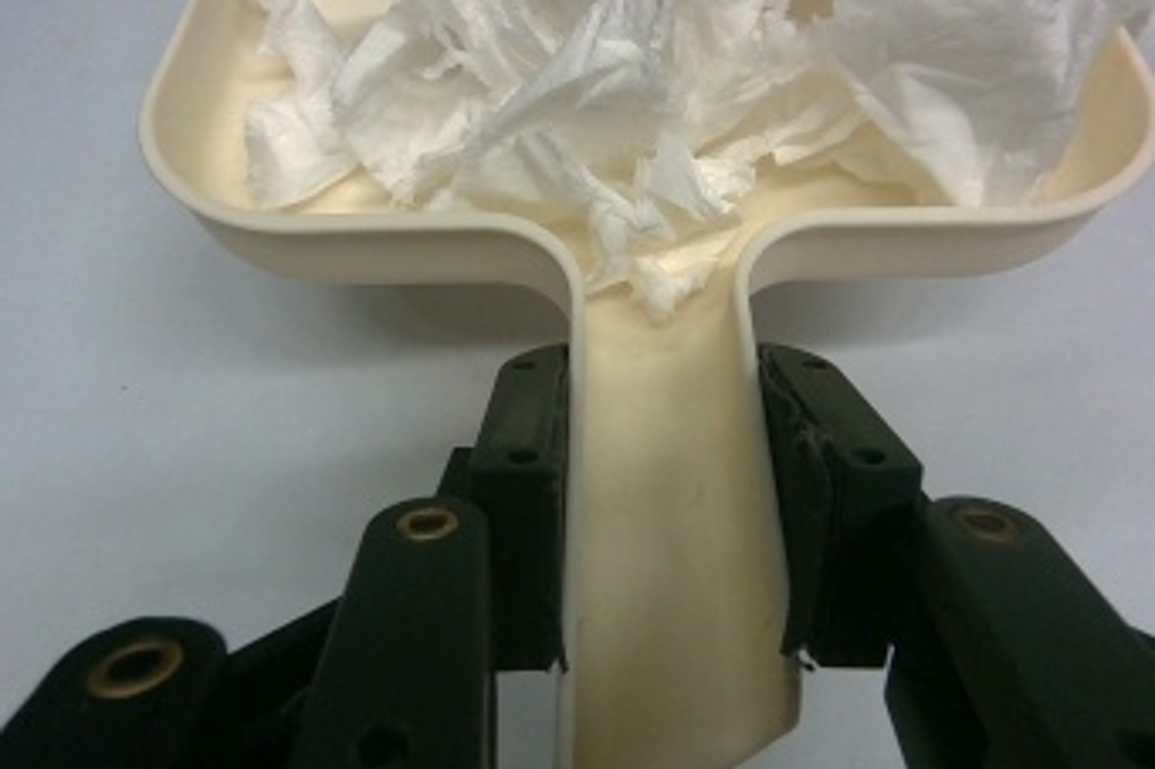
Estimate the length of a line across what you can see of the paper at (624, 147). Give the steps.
Real span: about 13.6 cm
Endpoints: (248, 147), (1065, 147)
Span in pixels = 1065 - 248 = 817 px
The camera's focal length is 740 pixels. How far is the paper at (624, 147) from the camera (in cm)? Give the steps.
Distance = focal length * real span / span in pixels = 740 * 13.6 / 817 = 12.3 cm
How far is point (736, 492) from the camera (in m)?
0.09
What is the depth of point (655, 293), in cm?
10.8
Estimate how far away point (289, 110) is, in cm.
13.4
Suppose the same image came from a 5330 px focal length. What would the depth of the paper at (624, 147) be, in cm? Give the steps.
Distance = focal length * real span / span in pixels = 5330 * 13.6 / 817 = 88.7 cm
